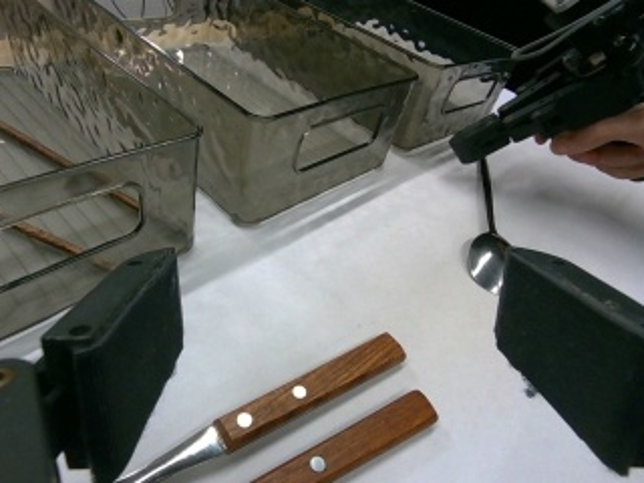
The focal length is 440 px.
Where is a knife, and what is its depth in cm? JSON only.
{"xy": [331, 379], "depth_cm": 19.3}
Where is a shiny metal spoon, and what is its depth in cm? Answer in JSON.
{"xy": [488, 248], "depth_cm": 29.5}
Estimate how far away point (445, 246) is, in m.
0.295
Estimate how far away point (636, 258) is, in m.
0.329
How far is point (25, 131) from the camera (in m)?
0.295
